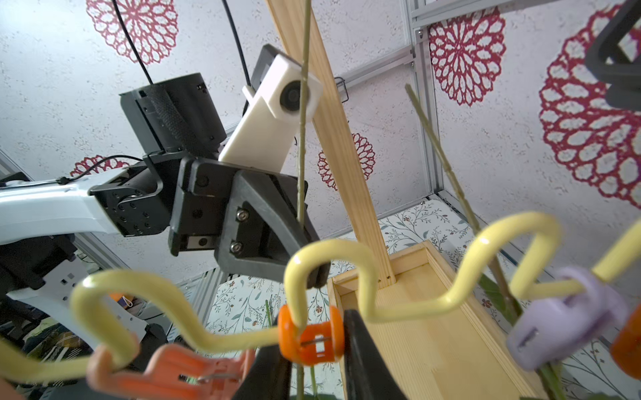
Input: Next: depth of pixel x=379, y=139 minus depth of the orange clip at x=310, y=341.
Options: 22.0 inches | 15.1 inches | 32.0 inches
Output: 22.0 inches
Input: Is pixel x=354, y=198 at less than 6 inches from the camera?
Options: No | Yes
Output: No
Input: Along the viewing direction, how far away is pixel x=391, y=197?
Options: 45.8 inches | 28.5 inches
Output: 28.5 inches
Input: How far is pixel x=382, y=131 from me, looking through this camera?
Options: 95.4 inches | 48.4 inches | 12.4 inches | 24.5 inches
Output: 24.5 inches
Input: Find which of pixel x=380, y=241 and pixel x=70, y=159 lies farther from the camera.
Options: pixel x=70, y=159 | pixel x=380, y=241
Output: pixel x=70, y=159
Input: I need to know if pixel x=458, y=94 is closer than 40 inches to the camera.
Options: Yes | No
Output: Yes
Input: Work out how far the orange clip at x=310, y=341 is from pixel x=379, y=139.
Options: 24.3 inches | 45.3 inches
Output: 24.3 inches
